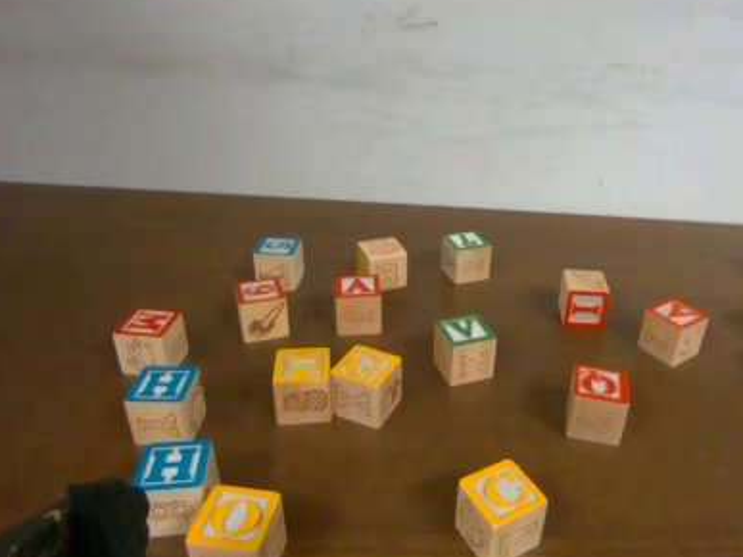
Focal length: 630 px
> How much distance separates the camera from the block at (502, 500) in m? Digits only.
0.277
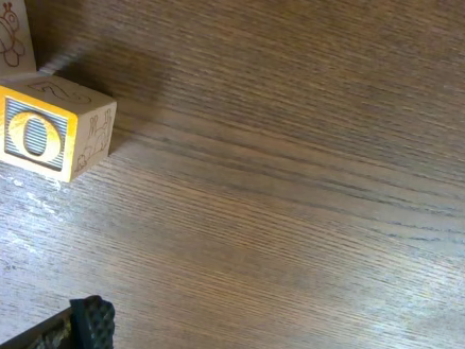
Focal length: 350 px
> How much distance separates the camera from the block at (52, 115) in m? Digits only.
0.124
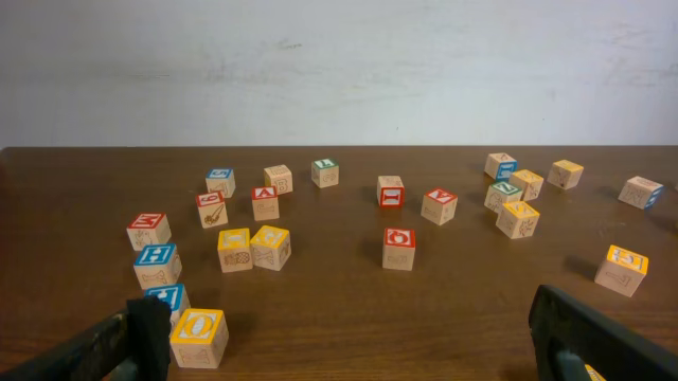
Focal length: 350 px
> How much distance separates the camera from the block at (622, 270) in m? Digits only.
0.323
